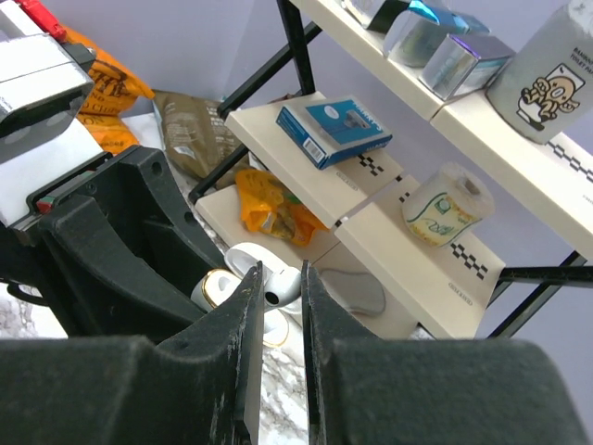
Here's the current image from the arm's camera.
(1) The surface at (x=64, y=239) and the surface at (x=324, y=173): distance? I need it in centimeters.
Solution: ~44.1 cm
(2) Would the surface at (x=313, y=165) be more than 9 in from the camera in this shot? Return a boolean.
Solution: True
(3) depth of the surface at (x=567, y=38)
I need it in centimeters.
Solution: Roughly 37.4 cm.
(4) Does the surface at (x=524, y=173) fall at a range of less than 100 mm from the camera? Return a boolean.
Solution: False
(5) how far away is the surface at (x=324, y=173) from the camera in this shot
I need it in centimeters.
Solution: It's roughly 55.5 cm from the lens.
